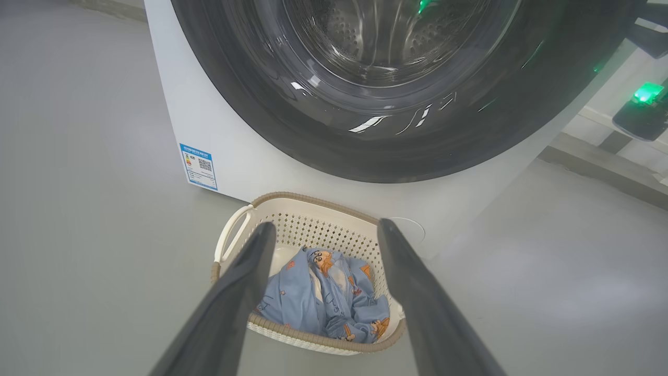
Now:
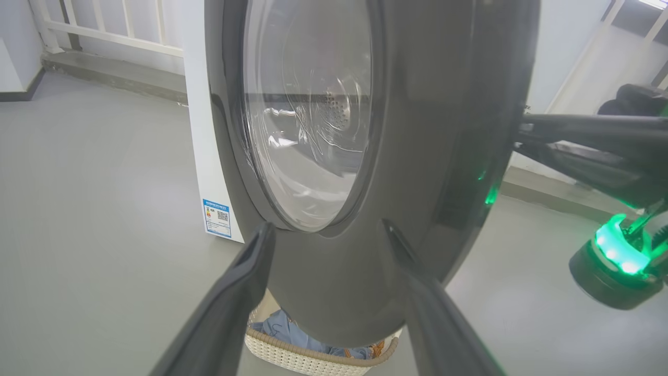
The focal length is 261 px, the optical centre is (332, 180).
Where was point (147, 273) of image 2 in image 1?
[121, 228]
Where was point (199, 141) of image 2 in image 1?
[165, 67]
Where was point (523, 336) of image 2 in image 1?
[535, 309]
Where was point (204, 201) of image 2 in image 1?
[182, 146]
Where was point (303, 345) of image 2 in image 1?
[297, 323]
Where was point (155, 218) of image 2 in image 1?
[131, 164]
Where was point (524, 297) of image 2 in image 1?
[539, 268]
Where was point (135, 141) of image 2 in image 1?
[109, 72]
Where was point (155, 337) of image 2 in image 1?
[129, 301]
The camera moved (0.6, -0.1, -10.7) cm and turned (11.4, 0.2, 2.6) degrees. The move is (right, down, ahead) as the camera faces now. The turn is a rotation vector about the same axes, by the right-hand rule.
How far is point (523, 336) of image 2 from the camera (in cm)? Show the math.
Match in image 1: (535, 309)
Lens distortion: too large to triangulate
Estimated depth ≈ 60.8 cm
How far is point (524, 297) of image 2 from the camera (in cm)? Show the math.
Match in image 1: (539, 268)
Lens distortion: too large to triangulate
Estimated depth ≈ 70.6 cm
